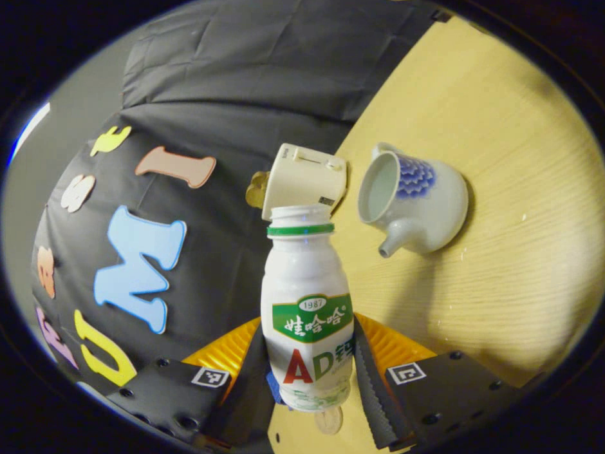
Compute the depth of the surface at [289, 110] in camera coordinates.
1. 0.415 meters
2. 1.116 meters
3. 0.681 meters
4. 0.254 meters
3
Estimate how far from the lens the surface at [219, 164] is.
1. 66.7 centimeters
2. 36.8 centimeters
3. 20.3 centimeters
1
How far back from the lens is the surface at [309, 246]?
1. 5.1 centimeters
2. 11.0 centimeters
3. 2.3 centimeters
2
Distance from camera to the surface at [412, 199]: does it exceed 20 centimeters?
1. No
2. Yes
1
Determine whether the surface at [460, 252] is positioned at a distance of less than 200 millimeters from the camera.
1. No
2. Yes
2
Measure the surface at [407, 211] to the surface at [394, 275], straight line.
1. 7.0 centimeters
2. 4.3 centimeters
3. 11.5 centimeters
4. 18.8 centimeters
3
